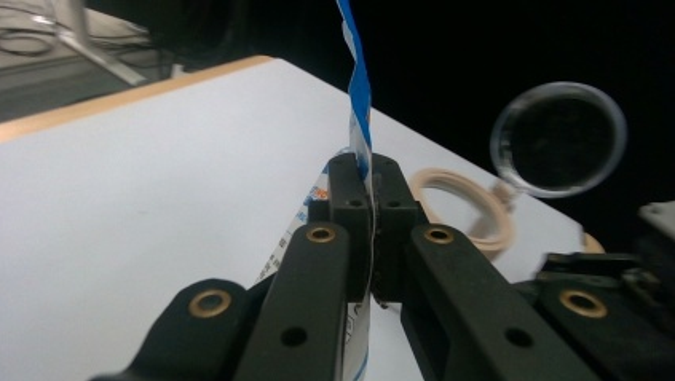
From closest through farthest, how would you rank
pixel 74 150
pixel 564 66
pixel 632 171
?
1. pixel 74 150
2. pixel 564 66
3. pixel 632 171

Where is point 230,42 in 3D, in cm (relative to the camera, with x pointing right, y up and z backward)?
(-44.7, 62.1, -144.1)

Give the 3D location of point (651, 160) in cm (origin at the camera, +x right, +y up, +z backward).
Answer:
(79.2, 7.6, -86.8)

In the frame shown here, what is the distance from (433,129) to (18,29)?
1.915 m

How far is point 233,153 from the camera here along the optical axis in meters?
0.355

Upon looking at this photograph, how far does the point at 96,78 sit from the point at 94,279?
1.641 metres

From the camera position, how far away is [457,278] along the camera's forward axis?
0.212 ft

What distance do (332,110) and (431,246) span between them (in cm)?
43.0

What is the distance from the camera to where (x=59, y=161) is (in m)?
0.283

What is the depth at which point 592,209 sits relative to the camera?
102.0cm

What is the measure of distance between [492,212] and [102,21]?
2233mm

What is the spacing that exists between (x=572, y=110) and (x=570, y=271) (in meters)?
0.113

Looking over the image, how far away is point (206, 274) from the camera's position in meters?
0.249

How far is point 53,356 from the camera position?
0.613 feet

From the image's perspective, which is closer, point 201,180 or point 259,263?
point 259,263

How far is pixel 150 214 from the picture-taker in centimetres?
27.2

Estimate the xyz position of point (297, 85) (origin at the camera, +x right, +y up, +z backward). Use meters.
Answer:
(-0.059, 0.155, -0.510)

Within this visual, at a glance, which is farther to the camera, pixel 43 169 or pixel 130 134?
pixel 130 134

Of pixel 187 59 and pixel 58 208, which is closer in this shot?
pixel 58 208

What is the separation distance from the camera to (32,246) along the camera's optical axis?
227mm

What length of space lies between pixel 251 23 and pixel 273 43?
4.75 inches

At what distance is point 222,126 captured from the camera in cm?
38.3

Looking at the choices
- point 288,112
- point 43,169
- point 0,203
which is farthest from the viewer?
point 288,112
